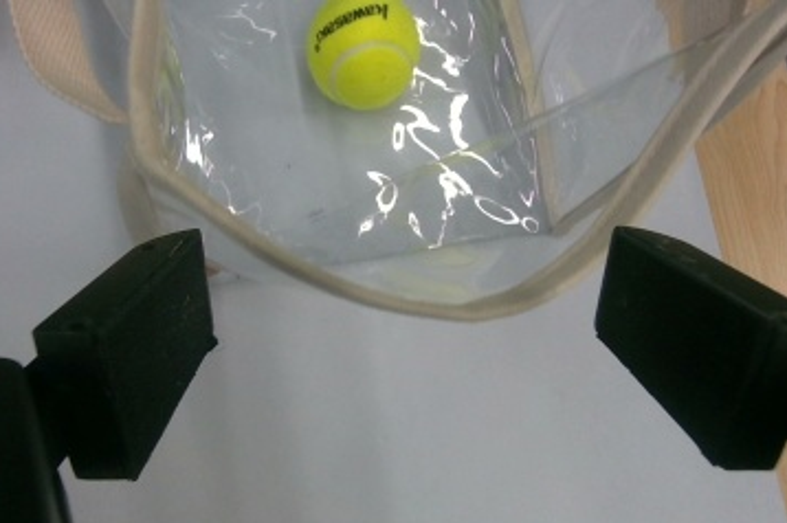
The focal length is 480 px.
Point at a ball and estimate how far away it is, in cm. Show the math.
Pixel: (361, 49)
Edge pixels: (306, 56), (418, 56)
Apparent size = 418 − 306 = 112 px
Real size ≈ 6.5 cm
Depth = focal length × real size / apparent size = 480 × 6.5 / 112 = 27.9 cm
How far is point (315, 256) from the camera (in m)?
0.310
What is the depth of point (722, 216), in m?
0.333
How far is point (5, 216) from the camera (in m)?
0.304
